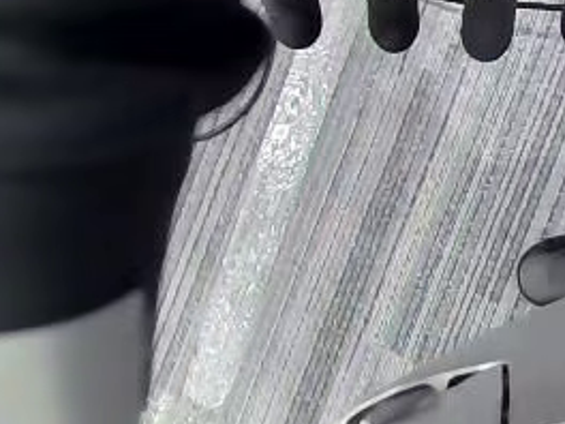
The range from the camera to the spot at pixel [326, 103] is 641mm.
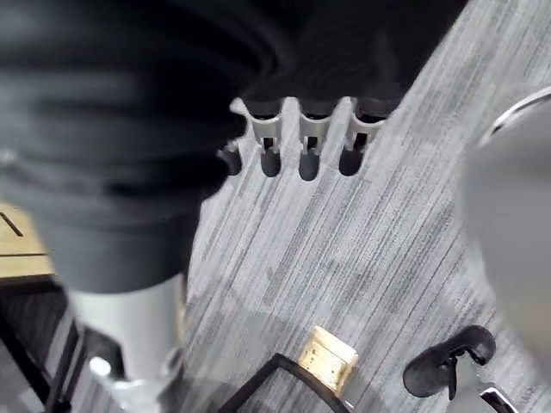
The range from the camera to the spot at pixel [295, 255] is 650mm.
